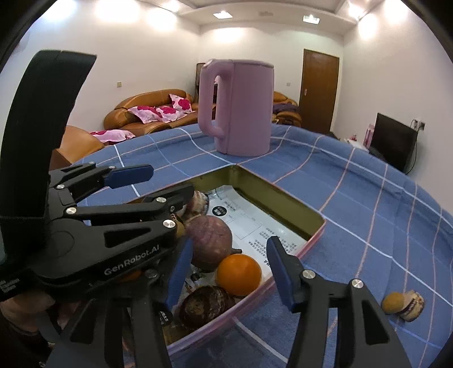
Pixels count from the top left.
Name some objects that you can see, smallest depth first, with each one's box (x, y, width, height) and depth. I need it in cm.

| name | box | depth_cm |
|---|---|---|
| orange fruit | [216, 254, 46, 42] | 12.0 |
| purple round fruit | [186, 215, 56, 56] | 13.7 |
| white printed paper | [207, 185, 99, 95] | 20.6 |
| pink pitcher | [198, 59, 76, 97] | 34.4 |
| pink floral pillow | [90, 129, 45, 14] | 115.3 |
| brown leather sofa | [104, 89, 94, 47] | 181.3 |
| pink floral pillow | [128, 106, 35, 18] | 192.5 |
| pink floral pillow | [156, 106, 30, 17] | 221.1 |
| pink floral pillow | [169, 94, 24, 20] | 263.1 |
| brown leather sofa | [272, 91, 30, 36] | 284.0 |
| brown wooden door | [299, 50, 40, 84] | 284.8 |

